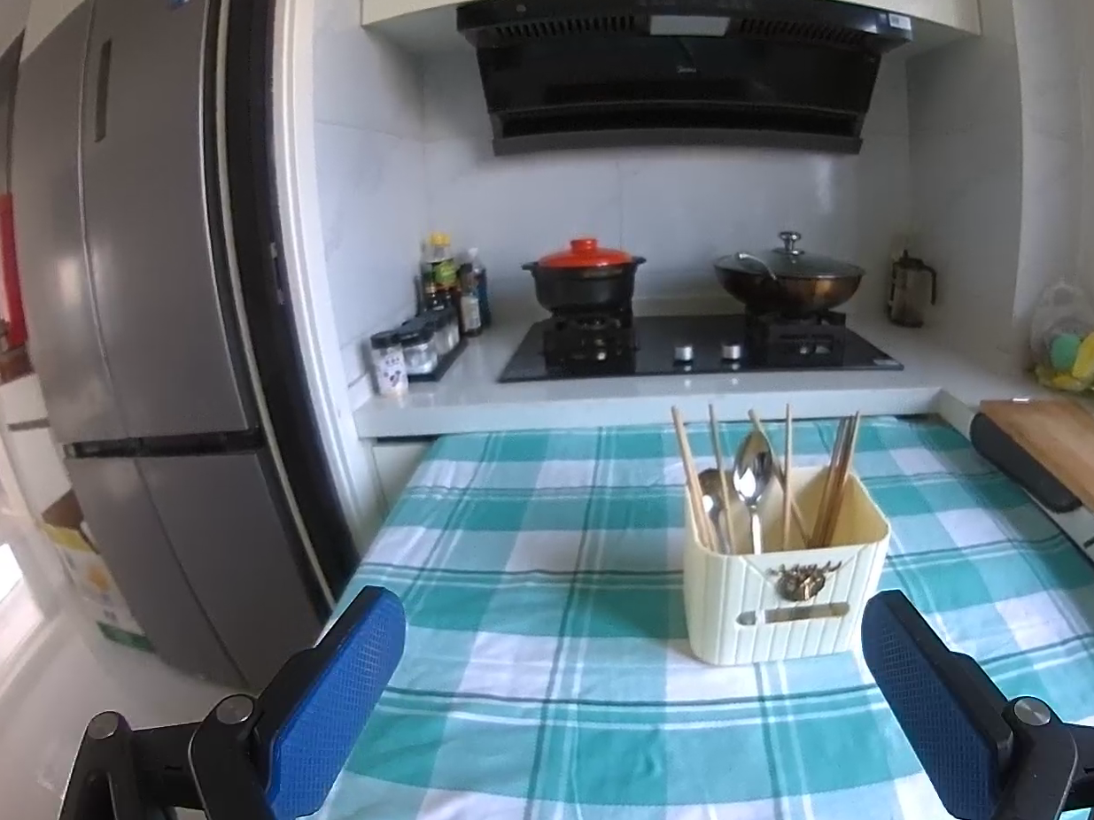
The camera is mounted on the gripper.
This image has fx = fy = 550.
Query: Should someone behind the camera, looking the same way, grab the wooden board seen at (1079, 448) with their right or left hand to avoid reaching across their body?
Result: right
Query: Pushing it away from the image centre, which direction does the wooden board seen at (1079, 448) go: left or right?
Result: right
